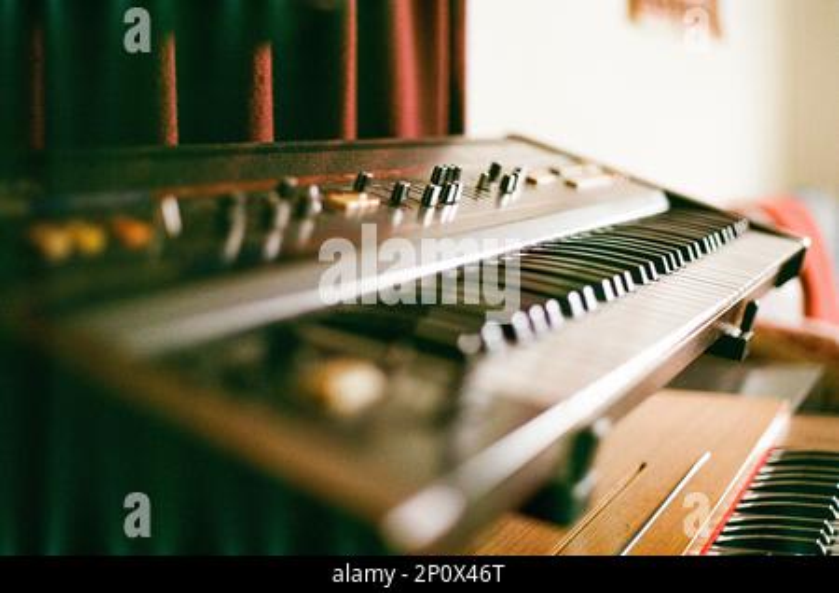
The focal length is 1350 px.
The black key at pixel (580, 271) vs point (118, 263), which is nearer the lens? Point (118, 263)
Need to know the nearer one: point (295, 437) or the piano key at pixel (772, 543). Point (295, 437)
Estimate depth: point (366, 426). In centimeters, please. 65.1 centimeters
Could you estimate how far point (422, 482) is from the camera? In centimeters, please. 62.3 centimeters
How far is the piano key at pixel (772, 543) located from the black key at pixel (580, 271)? In centimeters, please. 28.0 centimeters
